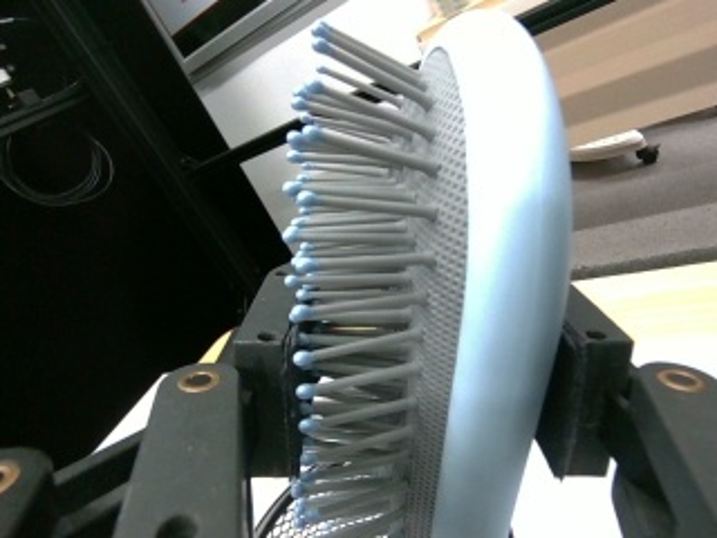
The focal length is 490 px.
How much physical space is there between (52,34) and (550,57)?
4.056 feet

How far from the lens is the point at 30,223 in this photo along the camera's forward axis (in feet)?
4.066

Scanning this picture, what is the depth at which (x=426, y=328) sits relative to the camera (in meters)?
0.076

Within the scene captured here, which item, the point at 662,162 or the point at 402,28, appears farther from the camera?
the point at 662,162

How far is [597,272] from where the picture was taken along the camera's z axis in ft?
4.291

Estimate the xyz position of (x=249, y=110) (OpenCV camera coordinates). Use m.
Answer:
(-0.335, -0.489, 1.508)

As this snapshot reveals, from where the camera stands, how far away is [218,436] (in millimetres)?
61

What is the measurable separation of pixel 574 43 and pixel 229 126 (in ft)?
3.365

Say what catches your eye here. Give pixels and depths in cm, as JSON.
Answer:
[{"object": "brush", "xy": [487, 225], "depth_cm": 6.5}]

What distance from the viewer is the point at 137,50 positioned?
128.2 cm

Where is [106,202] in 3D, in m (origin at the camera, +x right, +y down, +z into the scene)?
(-0.705, -0.185, 1.368)

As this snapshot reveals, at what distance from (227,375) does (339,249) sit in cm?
2.7

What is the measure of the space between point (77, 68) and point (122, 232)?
0.439 m

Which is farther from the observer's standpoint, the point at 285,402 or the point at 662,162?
the point at 662,162

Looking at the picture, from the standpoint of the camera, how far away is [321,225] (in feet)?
0.277

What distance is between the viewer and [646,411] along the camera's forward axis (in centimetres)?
6.7

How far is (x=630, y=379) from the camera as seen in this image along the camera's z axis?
0.075 m

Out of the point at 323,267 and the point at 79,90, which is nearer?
the point at 323,267
